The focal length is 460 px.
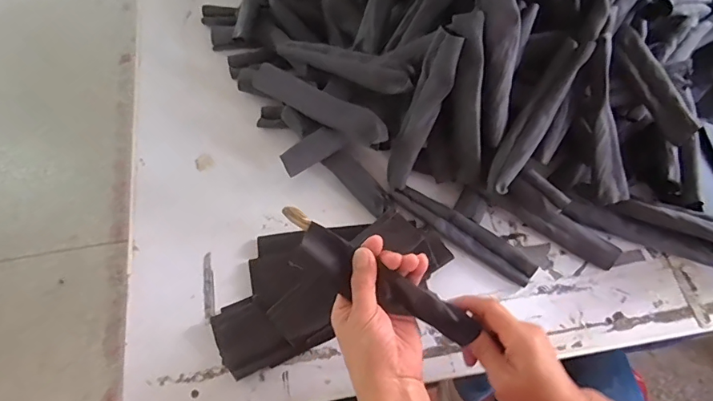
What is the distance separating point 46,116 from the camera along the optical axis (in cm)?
154.9

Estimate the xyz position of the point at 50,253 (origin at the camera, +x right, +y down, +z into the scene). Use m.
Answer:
(-0.892, 0.155, 1.345)

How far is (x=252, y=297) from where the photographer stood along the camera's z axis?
50.6 centimetres

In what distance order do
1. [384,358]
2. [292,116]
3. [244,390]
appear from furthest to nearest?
[292,116] > [244,390] > [384,358]

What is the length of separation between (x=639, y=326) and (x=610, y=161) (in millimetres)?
186

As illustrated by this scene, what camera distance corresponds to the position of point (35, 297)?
1.29 m

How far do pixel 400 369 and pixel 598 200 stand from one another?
32.0 cm

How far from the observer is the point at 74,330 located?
1.25 metres

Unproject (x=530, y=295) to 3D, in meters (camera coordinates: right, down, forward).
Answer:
(0.198, 0.108, 0.525)

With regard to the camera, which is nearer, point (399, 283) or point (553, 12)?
point (399, 283)

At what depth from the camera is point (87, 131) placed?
1503 mm

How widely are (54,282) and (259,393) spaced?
112.8 cm

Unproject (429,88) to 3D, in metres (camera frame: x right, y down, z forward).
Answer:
(0.080, -0.122, 0.506)

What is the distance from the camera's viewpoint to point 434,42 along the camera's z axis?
0.50 metres

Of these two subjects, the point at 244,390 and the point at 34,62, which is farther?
the point at 34,62

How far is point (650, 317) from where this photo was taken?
1.686 feet

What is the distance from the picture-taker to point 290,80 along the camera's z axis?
561mm

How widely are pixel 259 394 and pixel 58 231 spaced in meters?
1.20

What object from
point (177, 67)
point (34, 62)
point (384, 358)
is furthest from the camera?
point (34, 62)

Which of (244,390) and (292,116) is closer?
(244,390)

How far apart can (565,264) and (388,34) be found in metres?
0.35

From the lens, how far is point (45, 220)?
1400 millimetres

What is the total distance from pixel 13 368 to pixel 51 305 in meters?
0.17
